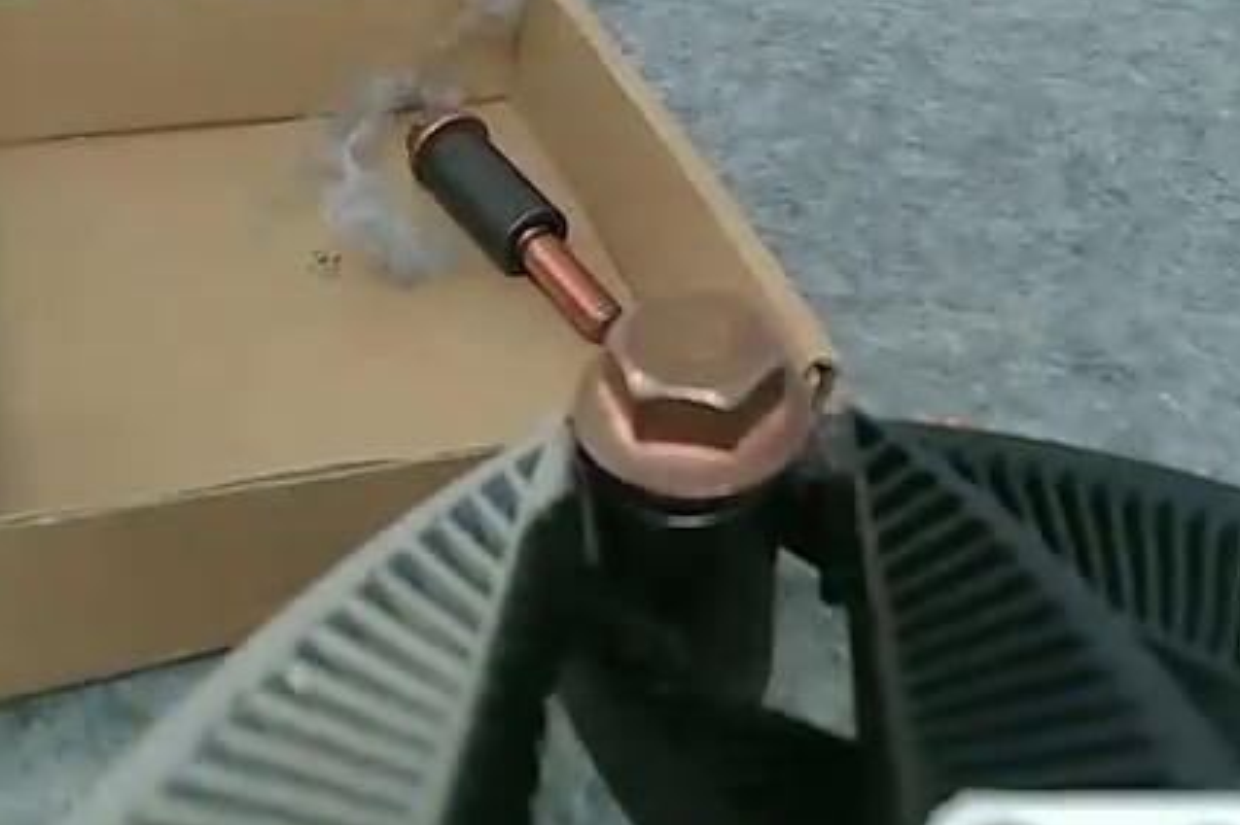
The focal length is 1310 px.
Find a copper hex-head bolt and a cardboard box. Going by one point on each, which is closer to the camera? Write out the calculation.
Copper hex-head bolt: pixel (695, 409), depth ≈ 11.8 cm
Cardboard box: pixel (126, 403), depth ≈ 26.1 cm
Compare the depths: 11.8 < 26.1
Closer: copper hex-head bolt
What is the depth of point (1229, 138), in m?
0.422
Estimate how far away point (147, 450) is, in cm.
25.3
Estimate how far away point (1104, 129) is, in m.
0.414
